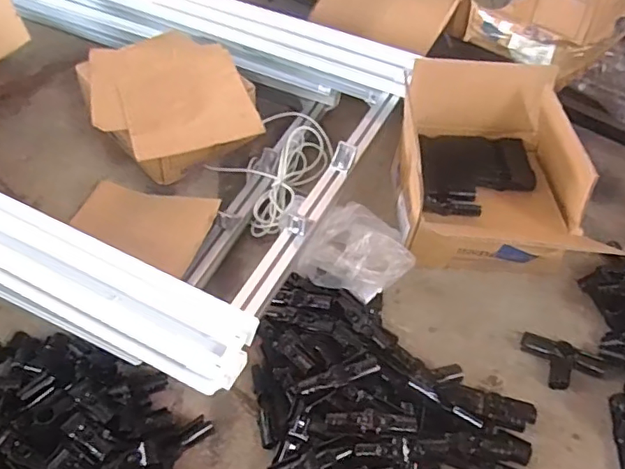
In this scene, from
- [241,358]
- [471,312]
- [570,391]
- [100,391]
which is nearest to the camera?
[241,358]

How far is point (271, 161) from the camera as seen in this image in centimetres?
117.9

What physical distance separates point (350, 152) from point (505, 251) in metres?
0.341

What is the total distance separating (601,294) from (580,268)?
9.8cm

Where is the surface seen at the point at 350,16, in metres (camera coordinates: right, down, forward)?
(0.098, -0.567, 1.425)

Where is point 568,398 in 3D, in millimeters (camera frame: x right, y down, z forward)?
(422, 271, 910)

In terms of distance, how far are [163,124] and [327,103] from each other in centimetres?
42.9

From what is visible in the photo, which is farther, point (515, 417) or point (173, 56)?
point (173, 56)

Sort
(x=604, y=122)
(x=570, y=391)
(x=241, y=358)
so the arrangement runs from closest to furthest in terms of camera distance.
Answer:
(x=241, y=358) < (x=570, y=391) < (x=604, y=122)

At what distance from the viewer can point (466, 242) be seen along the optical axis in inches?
39.19

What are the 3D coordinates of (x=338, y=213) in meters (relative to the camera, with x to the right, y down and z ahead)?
(0.048, -0.039, 1.015)

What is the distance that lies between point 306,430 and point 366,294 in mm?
270

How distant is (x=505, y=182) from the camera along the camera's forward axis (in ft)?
3.676

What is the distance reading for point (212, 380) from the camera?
2.241 ft

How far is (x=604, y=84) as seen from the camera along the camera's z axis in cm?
143.8

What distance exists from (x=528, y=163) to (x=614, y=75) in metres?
0.467

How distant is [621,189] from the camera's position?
4.411ft

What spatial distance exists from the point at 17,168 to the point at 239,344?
78.0cm

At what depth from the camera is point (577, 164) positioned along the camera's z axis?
974mm

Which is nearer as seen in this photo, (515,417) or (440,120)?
(515,417)

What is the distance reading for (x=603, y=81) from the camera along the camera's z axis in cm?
144.3

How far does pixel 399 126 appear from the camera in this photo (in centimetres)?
119.7

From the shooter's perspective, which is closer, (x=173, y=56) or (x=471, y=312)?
(x=471, y=312)
